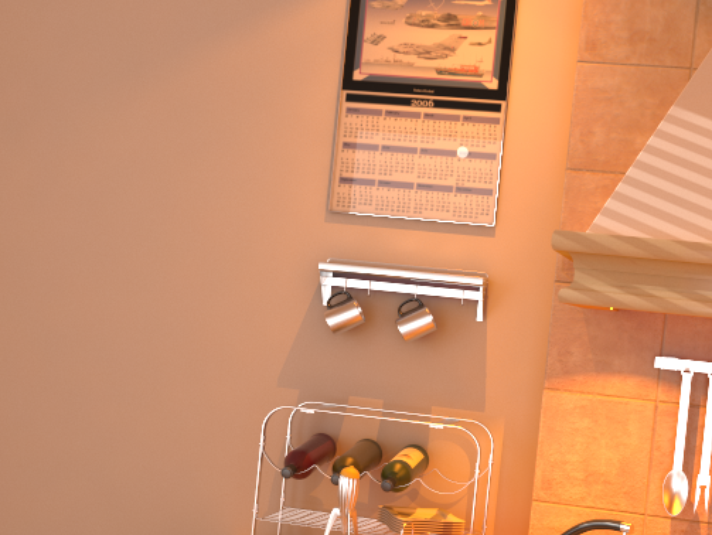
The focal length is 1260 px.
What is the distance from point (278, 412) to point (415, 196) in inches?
25.1

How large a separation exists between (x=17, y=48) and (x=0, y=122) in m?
0.20

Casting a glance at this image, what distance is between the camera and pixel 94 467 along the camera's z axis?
10.7ft

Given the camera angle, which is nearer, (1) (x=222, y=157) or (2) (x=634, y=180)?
(2) (x=634, y=180)

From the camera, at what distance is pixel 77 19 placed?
333 centimetres

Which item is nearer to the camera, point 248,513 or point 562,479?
point 562,479

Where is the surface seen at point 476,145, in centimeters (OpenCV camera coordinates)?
(29, -30, 304)

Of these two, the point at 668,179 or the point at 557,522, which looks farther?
the point at 557,522

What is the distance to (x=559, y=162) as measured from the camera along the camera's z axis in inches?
118

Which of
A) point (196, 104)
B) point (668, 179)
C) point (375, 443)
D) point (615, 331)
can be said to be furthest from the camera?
point (196, 104)

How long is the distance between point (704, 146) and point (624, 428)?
715 millimetres

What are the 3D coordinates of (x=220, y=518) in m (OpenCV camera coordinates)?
(-0.34, 0.63, 3.16)

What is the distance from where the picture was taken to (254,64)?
3.20 m

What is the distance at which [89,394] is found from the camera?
3266mm

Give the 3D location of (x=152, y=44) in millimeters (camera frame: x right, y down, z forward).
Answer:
(-517, -567, 3268)

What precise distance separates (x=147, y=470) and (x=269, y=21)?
117cm

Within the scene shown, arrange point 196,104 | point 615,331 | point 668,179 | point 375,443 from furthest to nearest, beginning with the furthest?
point 196,104, point 375,443, point 615,331, point 668,179

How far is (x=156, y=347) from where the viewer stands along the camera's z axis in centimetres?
323

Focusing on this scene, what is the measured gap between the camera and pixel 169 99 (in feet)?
10.7

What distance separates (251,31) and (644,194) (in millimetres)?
1263

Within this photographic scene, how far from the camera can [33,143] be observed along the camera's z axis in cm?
334

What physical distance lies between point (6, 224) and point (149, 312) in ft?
1.51

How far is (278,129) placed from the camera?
3.17 metres
